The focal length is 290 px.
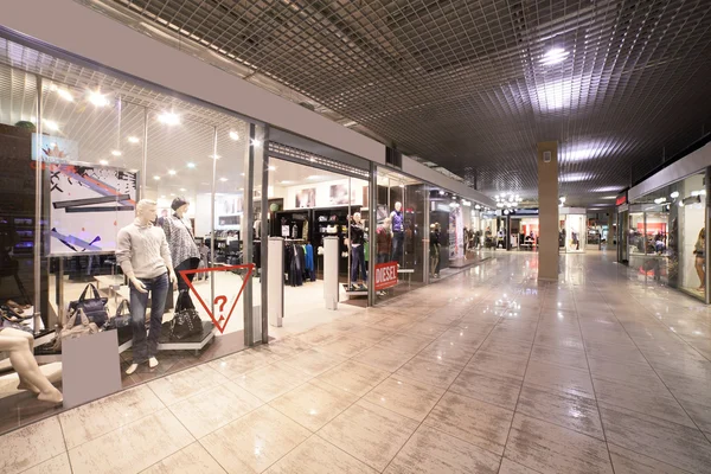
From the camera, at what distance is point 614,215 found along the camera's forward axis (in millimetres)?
27594

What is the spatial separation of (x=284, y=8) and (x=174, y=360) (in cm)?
378

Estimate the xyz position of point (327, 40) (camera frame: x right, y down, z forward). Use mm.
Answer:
(-331, -2334, 3447)

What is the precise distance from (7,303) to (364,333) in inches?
147

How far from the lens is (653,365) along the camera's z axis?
293 cm

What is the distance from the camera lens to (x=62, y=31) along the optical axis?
2.01m

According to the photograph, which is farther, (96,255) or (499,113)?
(499,113)

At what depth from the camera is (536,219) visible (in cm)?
2661

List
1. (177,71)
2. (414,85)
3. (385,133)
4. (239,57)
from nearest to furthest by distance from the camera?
1. (177,71)
2. (239,57)
3. (414,85)
4. (385,133)

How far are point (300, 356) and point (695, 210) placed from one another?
9142 mm

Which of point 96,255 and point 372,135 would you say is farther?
point 372,135

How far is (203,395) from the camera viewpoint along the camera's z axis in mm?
2375

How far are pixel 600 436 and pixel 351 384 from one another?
1.75 metres

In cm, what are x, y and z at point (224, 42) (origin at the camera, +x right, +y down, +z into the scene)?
(-155, -231, 344)

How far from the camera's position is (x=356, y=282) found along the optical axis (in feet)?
21.7

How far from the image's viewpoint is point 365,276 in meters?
6.87

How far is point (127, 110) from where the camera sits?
3666 mm

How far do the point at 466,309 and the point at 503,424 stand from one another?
3.32 metres

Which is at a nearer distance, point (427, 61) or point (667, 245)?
point (427, 61)

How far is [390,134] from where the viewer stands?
6.79 m

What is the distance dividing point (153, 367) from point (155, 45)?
294 cm

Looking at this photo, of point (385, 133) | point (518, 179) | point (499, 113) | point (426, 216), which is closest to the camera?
point (499, 113)

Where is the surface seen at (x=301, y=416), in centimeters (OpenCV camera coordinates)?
(-39, 129, 208)
